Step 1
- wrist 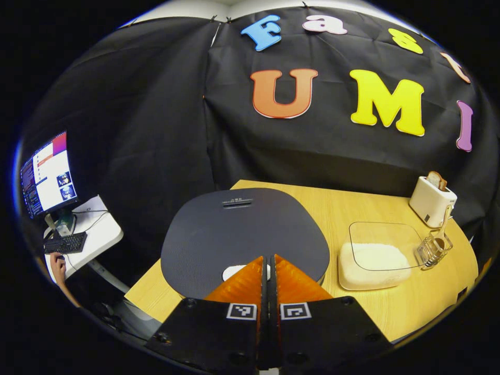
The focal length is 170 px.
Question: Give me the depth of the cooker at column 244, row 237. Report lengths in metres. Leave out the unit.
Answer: 0.186

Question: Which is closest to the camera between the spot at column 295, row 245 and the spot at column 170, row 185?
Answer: spot at column 295, row 245

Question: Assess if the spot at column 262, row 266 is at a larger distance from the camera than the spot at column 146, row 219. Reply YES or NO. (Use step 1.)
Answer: NO.

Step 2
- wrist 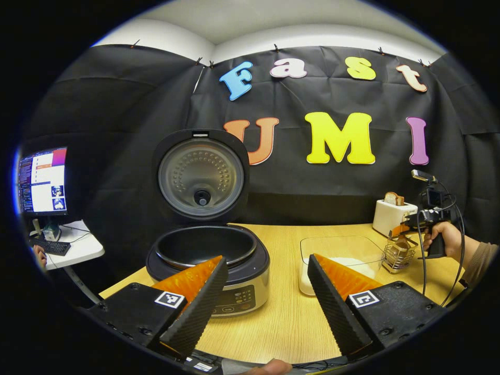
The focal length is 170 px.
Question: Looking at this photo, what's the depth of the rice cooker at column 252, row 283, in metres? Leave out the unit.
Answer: 0.184

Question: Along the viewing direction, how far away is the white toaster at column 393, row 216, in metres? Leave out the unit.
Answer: 0.435

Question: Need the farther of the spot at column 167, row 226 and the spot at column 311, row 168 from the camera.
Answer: spot at column 167, row 226

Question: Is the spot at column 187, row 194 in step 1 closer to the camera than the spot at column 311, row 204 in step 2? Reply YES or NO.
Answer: NO.

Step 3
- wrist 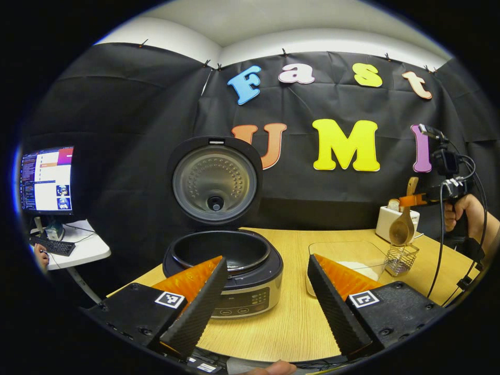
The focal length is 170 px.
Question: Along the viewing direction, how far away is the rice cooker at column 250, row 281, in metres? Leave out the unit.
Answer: 0.188

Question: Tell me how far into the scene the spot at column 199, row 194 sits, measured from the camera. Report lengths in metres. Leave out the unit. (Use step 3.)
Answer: 0.364

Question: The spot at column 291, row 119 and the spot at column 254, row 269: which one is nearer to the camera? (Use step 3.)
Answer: spot at column 254, row 269

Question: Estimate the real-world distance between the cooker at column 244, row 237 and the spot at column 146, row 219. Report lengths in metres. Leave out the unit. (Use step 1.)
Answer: 0.824

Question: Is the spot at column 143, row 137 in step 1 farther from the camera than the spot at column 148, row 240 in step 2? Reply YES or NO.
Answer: NO.

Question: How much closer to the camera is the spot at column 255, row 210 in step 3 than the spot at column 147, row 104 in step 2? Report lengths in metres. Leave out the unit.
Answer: 0.329

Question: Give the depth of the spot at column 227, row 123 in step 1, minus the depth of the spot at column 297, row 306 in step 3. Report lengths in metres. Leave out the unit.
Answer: 0.507

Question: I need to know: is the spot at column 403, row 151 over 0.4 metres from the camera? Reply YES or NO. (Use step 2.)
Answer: YES.

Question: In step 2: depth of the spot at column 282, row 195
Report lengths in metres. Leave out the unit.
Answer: 0.764

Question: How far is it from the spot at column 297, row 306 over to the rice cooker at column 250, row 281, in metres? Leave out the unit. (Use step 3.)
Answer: 0.168

